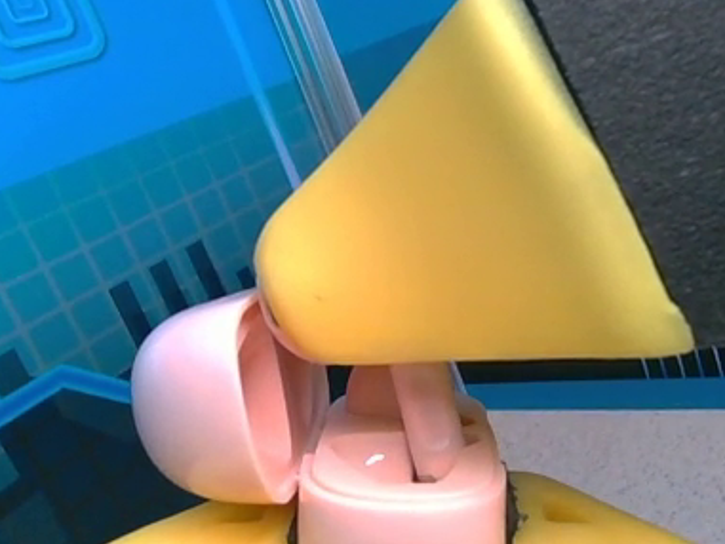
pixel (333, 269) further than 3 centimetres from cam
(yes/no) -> Yes
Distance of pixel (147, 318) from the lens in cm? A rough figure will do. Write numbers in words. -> Sixty-five centimetres
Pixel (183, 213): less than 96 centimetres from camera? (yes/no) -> Yes
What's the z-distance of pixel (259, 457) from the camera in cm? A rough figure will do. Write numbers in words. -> Seven centimetres
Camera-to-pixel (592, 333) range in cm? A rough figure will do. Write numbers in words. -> Six centimetres
